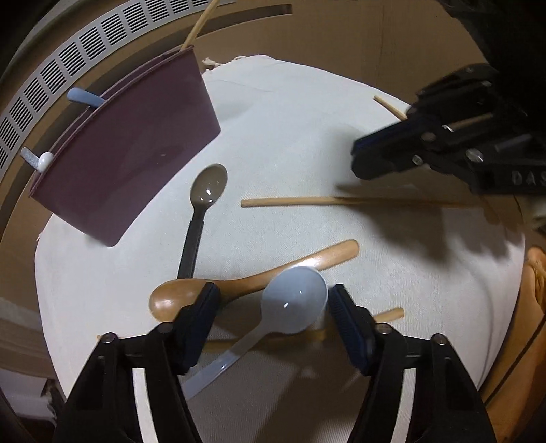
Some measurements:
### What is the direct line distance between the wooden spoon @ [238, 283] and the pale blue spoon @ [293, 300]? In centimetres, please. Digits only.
3.6

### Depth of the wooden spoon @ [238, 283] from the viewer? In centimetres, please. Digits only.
12.7

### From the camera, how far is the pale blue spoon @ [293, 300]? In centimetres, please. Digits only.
11.4

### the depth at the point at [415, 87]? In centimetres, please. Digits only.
50.7

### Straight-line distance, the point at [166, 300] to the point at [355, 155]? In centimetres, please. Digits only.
14.2

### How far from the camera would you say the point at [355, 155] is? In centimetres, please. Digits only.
10.9

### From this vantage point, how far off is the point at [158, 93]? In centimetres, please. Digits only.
12.3

